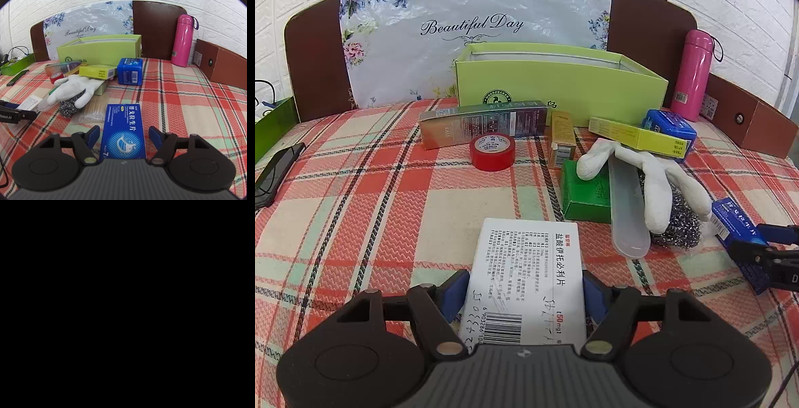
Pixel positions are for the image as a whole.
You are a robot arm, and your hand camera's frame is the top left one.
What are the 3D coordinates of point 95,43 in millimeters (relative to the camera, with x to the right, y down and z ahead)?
(-81, -163, 293)

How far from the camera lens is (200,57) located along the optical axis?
336mm

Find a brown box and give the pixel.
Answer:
(223, 61)

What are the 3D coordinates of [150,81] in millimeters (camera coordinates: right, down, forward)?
(68, -49, 292)

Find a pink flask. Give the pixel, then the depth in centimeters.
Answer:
(183, 41), 31.6 centimeters

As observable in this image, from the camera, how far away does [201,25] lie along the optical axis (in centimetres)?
31.5

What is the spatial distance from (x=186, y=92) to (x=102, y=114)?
0.200 metres

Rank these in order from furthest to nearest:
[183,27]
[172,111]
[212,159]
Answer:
[183,27] → [172,111] → [212,159]

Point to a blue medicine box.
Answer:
(123, 123)

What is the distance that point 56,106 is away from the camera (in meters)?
0.222

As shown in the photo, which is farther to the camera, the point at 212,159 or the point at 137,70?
the point at 137,70

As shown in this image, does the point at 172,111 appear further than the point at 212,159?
Yes

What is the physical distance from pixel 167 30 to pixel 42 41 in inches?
25.66

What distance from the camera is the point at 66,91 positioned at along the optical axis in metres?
0.170

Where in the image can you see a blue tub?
[129,71]

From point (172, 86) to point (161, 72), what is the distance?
0.071 m

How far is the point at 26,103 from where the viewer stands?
0.657 ft

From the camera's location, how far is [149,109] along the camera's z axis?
214mm

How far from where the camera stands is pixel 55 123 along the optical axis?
0.601ft

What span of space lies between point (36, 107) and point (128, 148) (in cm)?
21.8

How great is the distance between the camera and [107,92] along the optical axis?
25.9cm
